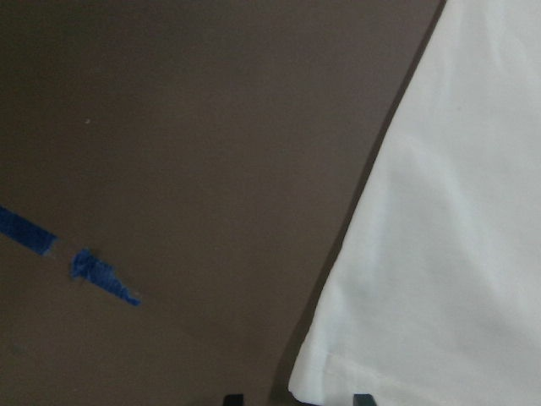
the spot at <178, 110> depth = 182 mm.
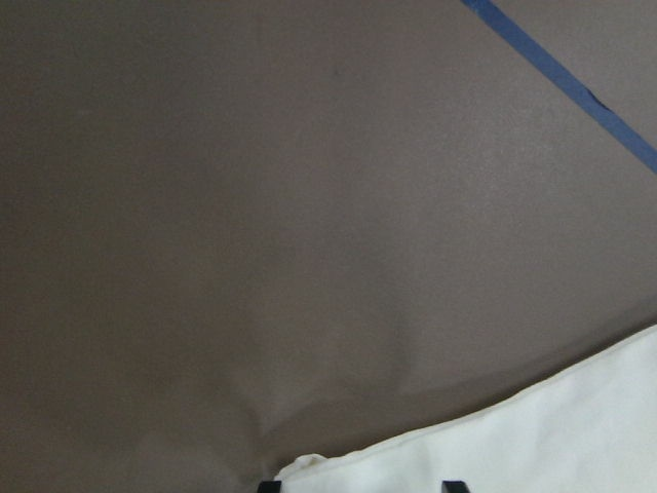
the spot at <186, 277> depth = 167 mm.
